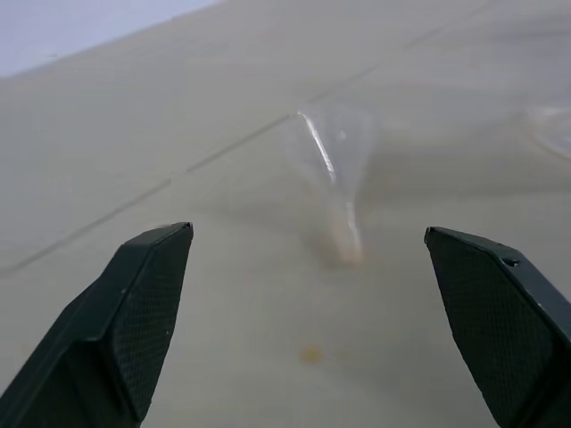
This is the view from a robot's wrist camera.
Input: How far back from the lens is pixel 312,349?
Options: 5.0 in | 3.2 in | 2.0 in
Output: 5.0 in
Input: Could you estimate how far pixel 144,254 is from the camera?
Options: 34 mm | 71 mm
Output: 71 mm
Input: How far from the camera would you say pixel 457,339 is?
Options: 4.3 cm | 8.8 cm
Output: 8.8 cm
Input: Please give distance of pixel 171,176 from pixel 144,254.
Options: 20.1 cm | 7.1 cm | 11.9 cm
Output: 20.1 cm
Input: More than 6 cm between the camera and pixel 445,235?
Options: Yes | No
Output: Yes
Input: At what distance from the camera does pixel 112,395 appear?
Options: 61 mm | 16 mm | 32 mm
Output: 61 mm
